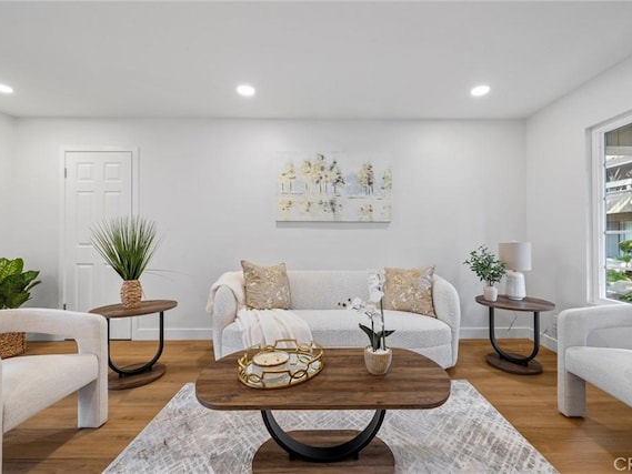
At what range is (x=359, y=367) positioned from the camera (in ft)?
5.41

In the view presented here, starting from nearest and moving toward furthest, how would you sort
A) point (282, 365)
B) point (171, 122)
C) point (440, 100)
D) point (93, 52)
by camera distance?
1. point (282, 365)
2. point (93, 52)
3. point (440, 100)
4. point (171, 122)

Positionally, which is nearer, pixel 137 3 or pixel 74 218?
pixel 137 3

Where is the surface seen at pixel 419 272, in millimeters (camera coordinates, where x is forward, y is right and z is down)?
(2996, 1027, 352)

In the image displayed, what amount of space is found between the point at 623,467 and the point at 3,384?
310 centimetres

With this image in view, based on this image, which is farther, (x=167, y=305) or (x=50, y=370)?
(x=167, y=305)

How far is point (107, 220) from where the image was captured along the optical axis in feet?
11.8

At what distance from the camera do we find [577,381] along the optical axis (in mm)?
1897

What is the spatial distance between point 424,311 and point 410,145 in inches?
73.4

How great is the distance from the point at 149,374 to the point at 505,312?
3662 mm

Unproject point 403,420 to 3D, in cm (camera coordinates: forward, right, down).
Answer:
(194, 56, 117)

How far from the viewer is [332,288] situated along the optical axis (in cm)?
319

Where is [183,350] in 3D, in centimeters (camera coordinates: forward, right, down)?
(325, -135, 117)

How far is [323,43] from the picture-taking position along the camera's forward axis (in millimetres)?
2115

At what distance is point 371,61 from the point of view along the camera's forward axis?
2310 millimetres

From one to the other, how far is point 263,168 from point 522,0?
8.56ft

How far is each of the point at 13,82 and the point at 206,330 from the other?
2872 millimetres

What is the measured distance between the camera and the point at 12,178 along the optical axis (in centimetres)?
362

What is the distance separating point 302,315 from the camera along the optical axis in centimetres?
275

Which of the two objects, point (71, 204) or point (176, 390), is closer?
point (176, 390)

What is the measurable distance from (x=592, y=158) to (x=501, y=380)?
213 cm

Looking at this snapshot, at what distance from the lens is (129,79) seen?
270cm

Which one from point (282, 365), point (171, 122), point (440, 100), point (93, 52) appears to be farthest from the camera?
point (171, 122)
